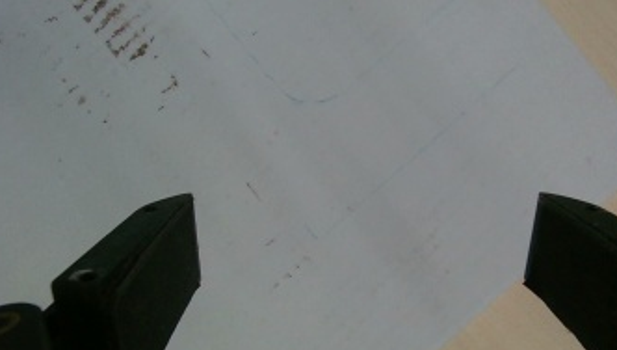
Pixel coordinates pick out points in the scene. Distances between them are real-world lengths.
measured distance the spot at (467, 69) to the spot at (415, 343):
21.2 cm.
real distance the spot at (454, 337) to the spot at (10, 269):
33.2 cm.
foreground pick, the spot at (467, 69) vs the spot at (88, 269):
The spot at (88, 269).
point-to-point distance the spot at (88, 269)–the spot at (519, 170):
31.0 cm.
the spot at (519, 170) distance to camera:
30.5 cm.
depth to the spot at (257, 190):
29.9 cm.
